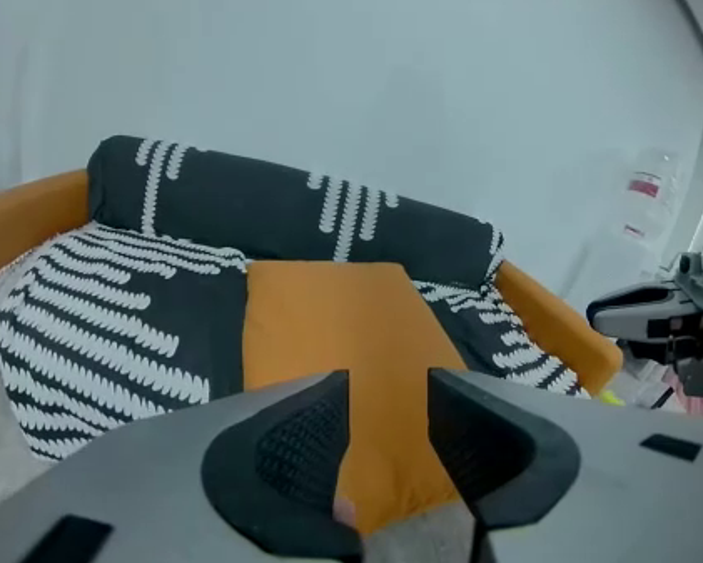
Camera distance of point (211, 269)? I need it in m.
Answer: Roughly 0.636 metres.
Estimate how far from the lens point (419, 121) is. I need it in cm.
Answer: Around 72.9 centimetres.
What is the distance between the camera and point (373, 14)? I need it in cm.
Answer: Estimated at 54.0 centimetres.
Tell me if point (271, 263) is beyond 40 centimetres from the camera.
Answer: yes
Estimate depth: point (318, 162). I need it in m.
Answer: It's about 0.788 metres away.
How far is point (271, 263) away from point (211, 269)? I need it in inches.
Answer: Best guess: 7.8 inches.
